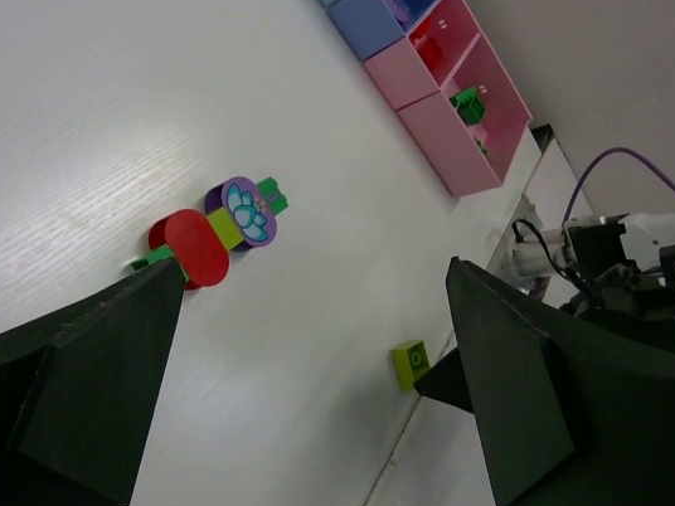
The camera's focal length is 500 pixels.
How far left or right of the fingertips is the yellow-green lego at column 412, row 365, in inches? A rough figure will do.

It comes to 4 in right.

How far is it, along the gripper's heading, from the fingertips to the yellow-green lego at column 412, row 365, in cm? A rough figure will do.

13 cm from the fingertips.

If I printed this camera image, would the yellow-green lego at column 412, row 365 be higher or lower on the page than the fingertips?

The yellow-green lego at column 412, row 365 is lower in the camera image.

